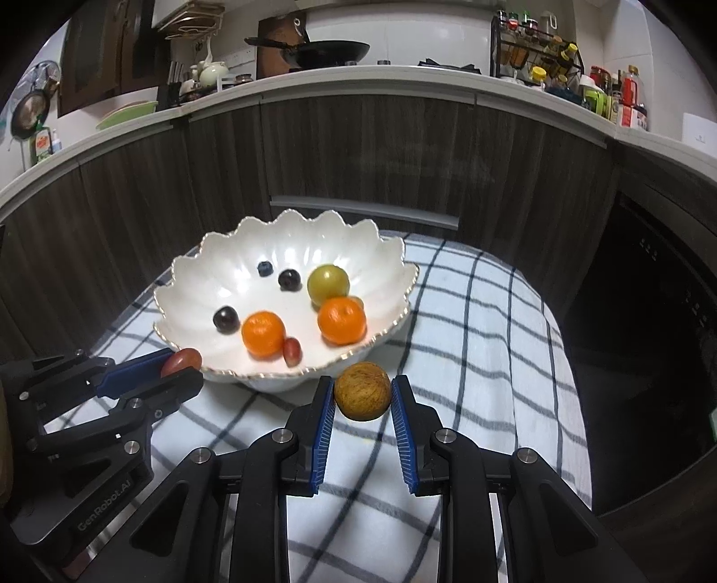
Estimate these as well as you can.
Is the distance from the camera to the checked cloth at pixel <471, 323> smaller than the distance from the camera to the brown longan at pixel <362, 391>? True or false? False
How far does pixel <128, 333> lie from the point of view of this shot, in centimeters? 27.6
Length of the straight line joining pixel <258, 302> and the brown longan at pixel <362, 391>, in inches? 10.2
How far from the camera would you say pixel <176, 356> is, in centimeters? 13.4
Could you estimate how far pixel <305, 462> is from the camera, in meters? 0.067
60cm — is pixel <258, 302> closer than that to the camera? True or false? True
